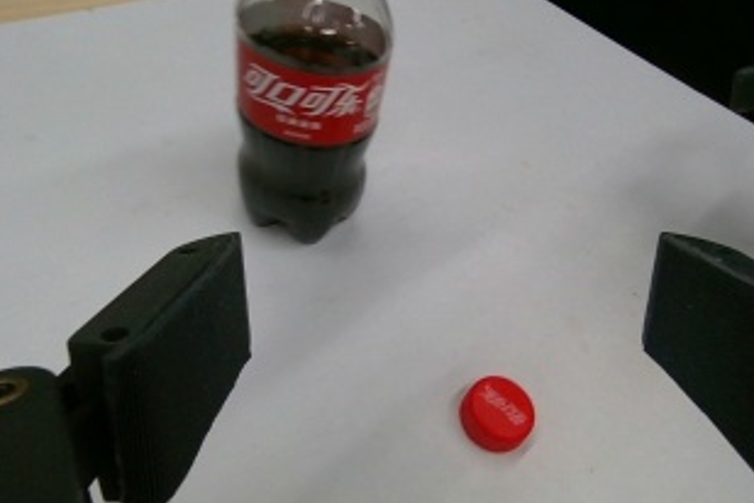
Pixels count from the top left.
To fit around the cap, the fingers should spread 30 mm.
The cap at column 496, row 413 and the bottle at column 311, row 101 sit about 144 mm from each other.
The camera is separated from the bottle by 200 mm.
